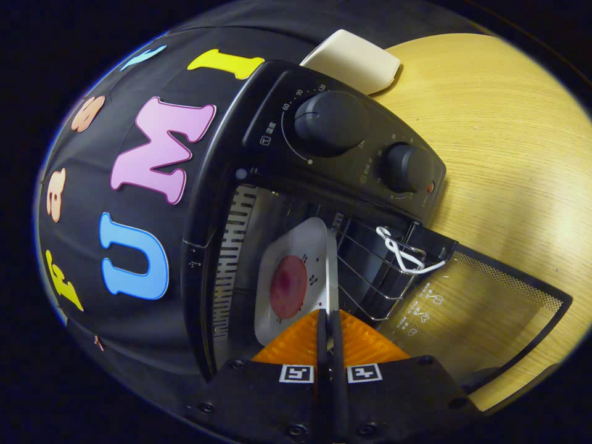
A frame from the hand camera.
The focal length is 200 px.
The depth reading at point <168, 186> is 55.6 centimetres.
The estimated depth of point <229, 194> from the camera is 9.6 centimetres.
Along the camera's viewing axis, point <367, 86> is 26.5 centimetres out.
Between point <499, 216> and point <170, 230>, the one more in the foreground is point <499, 216>.
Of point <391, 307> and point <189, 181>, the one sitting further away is point <189, 181>.
